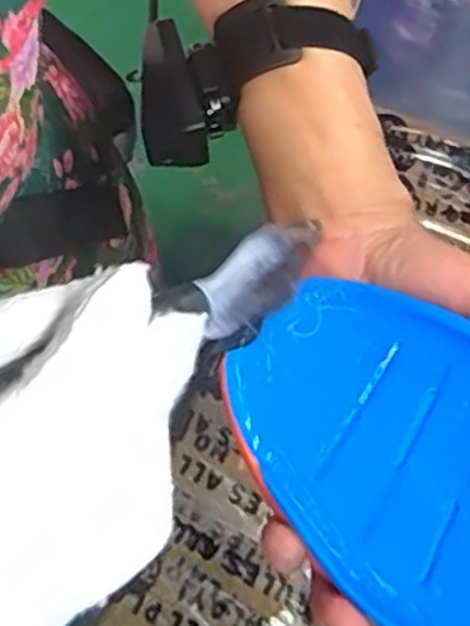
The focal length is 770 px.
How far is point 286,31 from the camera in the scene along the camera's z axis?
12.54 inches

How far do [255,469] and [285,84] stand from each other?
15.4 cm

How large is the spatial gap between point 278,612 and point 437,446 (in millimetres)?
318

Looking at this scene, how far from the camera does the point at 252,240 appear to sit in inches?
10.39

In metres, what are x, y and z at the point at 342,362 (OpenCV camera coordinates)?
(0.036, 0.015, 0.282)

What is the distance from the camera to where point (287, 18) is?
0.322m

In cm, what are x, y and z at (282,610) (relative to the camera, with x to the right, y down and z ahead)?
(2.7, 18.3, 54.7)

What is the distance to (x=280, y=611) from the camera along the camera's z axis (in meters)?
0.547

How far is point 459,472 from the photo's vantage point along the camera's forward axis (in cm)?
26.2

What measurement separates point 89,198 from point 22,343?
223 mm

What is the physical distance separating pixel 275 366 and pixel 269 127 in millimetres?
104

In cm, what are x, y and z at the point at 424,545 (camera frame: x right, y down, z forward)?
(5.6, 6.7, 26.1)

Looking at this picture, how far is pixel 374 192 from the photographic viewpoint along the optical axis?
0.313 metres

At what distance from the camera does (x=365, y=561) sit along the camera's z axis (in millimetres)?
263

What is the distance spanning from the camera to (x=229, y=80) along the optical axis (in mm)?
338

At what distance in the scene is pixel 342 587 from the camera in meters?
0.257

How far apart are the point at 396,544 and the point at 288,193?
133 mm

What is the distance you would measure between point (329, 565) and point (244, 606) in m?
0.308
